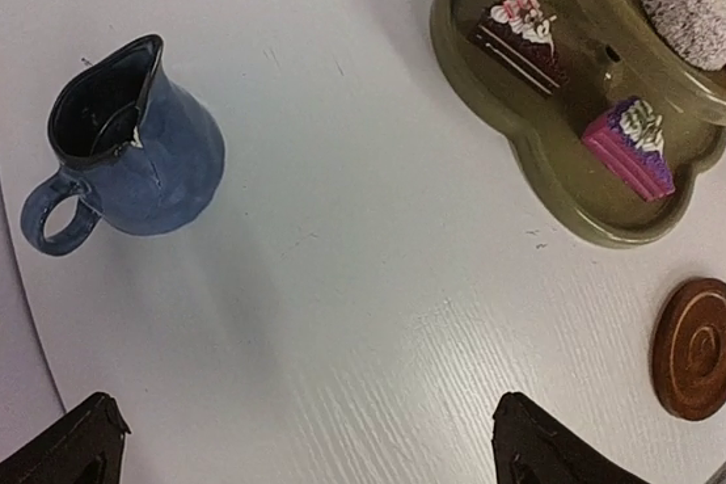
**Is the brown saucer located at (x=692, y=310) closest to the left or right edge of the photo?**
Right.

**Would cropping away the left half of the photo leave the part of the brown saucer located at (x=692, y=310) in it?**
Yes.

